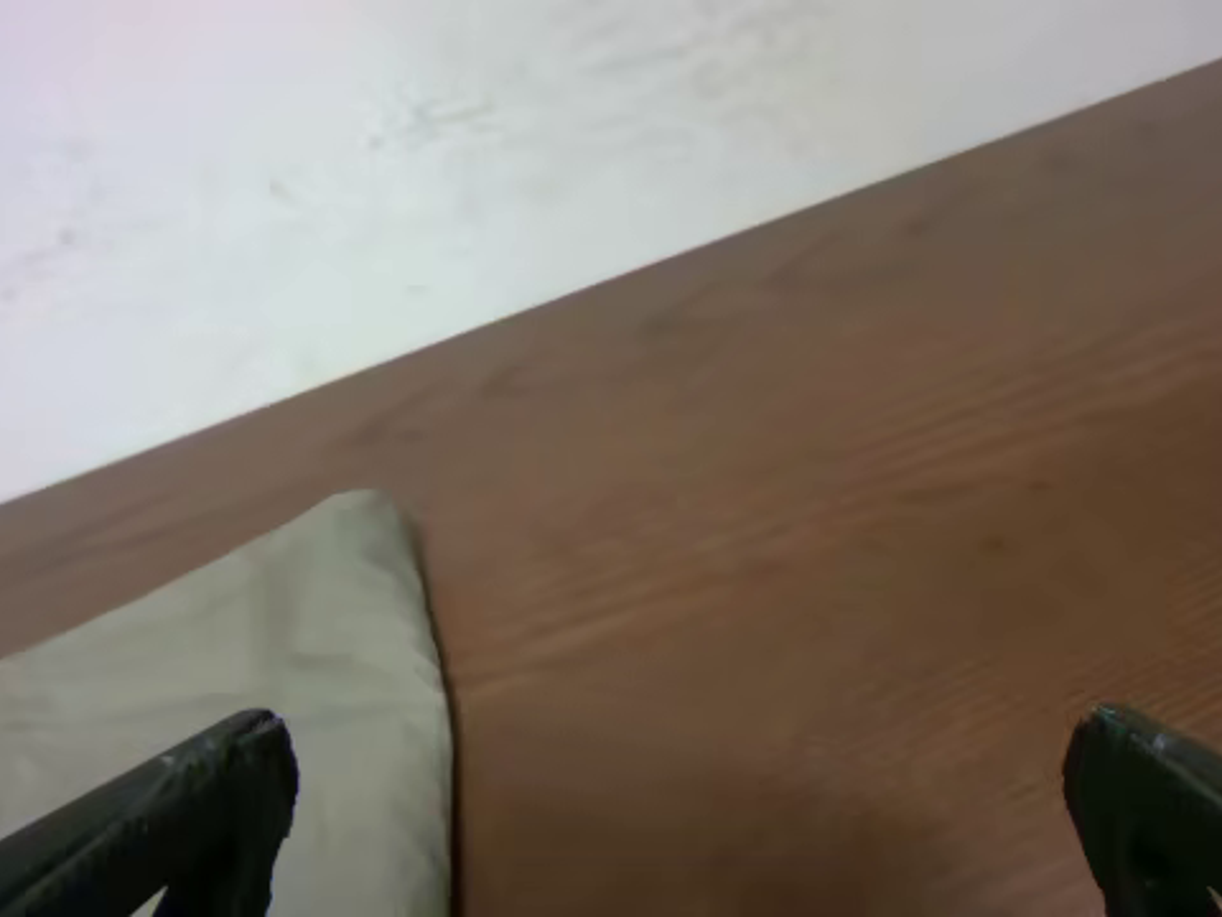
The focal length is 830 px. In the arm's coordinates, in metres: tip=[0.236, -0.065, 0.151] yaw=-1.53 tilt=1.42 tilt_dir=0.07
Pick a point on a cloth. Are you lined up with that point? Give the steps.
Cloth: at (288, 632)
Where the gripper would land, going straight down: below the picture
Error right in the picture ≈ -0.189 m
Error up in the picture ≈ 0.174 m
Picture right, in the arm's axes = (cos(yaw), sin(yaw)) = (cos(-1.53), sin(-1.53)) = (0.041, -0.999)
Picture up, in the arm's axes = (-sin(yaw), cos(yaw)) = (0.999, 0.041)
Move = error right * picture right + error up * picture up = -0.189 * (0.041, -0.999) + 0.174 * (0.999, 0.041) = (0.166, 0.196) m
New position = tip + move = (0.236, -0.065) + (0.166, 0.196) = (0.402, 0.131) m
Length of the move = sqrt(0.166^2 + 0.196^2) = 0.257 m
Lined up (within 0.02 m)? 0.257 >= 0.02, so no
